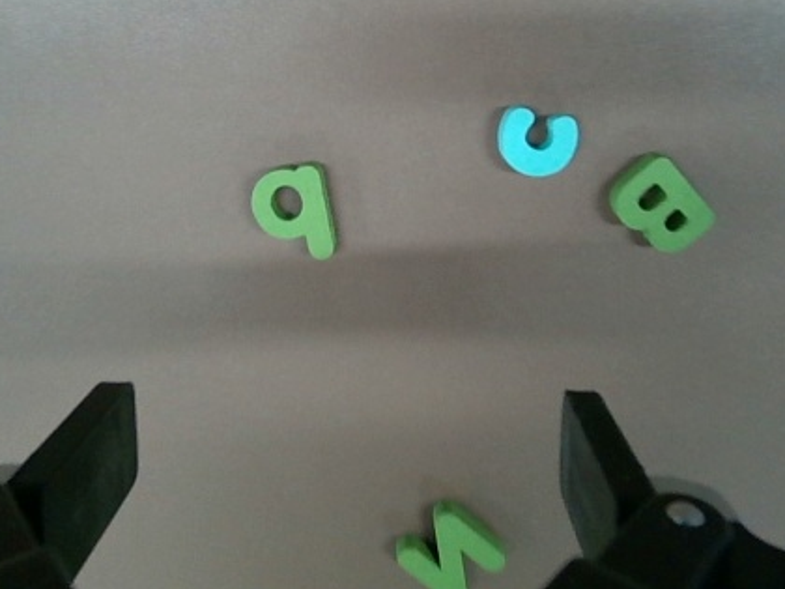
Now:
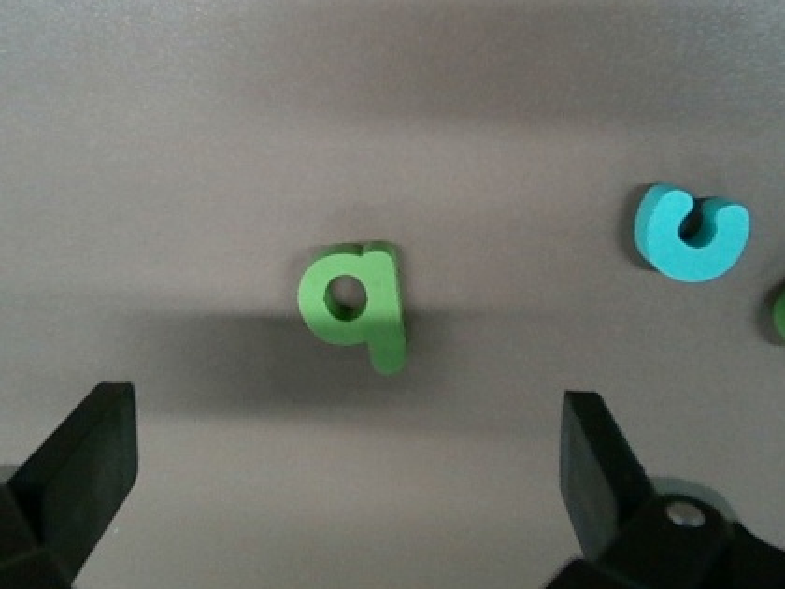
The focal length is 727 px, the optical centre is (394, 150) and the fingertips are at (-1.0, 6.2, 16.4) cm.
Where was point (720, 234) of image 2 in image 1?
[557, 139]
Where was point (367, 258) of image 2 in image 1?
[300, 172]
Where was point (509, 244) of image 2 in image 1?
[406, 156]
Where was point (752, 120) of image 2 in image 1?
[576, 55]
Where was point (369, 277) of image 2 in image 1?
[302, 186]
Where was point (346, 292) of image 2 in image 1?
[286, 199]
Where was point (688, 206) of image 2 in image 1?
[531, 120]
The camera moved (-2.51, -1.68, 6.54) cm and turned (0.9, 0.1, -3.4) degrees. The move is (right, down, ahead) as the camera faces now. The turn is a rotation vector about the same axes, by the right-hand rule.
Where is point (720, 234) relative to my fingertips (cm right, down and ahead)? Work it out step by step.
Match in image 1: (557, 139)
Lens distortion: small
With the camera's turn undone = (557, 139) rotated by (-0.9, -0.1, 3.4) degrees = (556, 160)
Shift in x = 556 - 720 = -164 px
Pixels from centre = 556 - 394 = 162 px
Depth = (focal length * move right - pixels from centre * move ahead) / shift = (727 * (-2.51) - 162 * 6.54) / (-164) = (-1824.77 - 1059.48) / (-164) = -2884.25 / (-164) = 17.6 cm
Right of the camera = (x - centre x) * depth / focal length = (720 - 394) * 17.6 / 727 = 7.9 cm
Down from the camera = (y - centre y) * depth / focal length = (234 - 150) * 17.6 / 727 = 2.0 cm
Offset = (right, down, depth) - fingertips = (7.9, 2.0, 17.6) - (-1.0, 6.2, 16.4) = (8.9, -4.2, 1.2) cm
If I closed now, would that point be between the fingertips? no
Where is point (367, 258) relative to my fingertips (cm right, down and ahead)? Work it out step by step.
Match in image 1: (300, 172)
Lens distortion: small
With the camera's turn undone = (300, 172) rotated by (-0.9, -0.1, 3.4) degrees = (297, 178)
Shift in y = 178 - 258 = -80 px
Pixels from centre = 178 - 150 = 28 px
Depth = (focal length * move down - pixels from centre * move ahead) / shift = (727 * (-1.68) - 28 * 6.54) / (-80) = (-1221.36 - 183.12) / (-80) = -1404.48 / (-80) = 17.6 cm
Right of the camera = (x - centre x) * depth / focal length = (367 - 394) * 17.6 / 727 = -0.7 cm
Down from the camera = (y - centre y) * depth / focal length = (258 - 150) * 17.6 / 727 = 2.6 cm
Offset = (right, down, depth) - fingertips = (-0.7, 2.6, 17.6) - (-1.0, 6.2, 16.4) = (0.3, -3.6, 1.2) cm
If I closed now, would that point be between the fingertips? no
